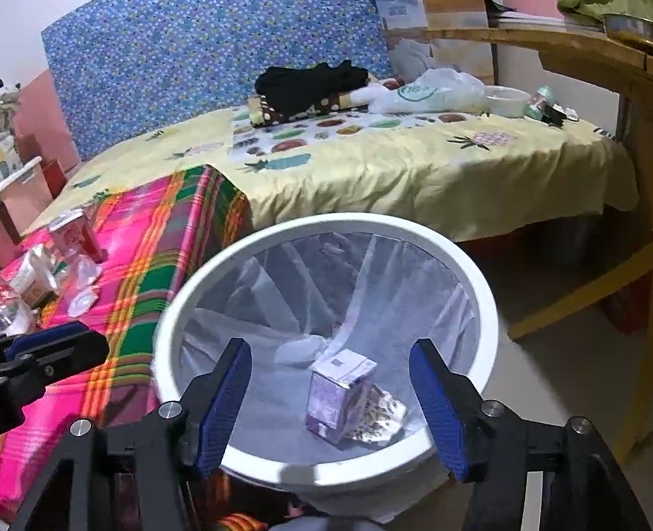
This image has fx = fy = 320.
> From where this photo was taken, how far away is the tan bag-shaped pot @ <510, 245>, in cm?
tan bag-shaped pot not visible
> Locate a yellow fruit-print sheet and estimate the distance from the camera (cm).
<388, 164>, 60.6 cm
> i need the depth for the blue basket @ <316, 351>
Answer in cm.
can't see any blue basket
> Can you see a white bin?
yes
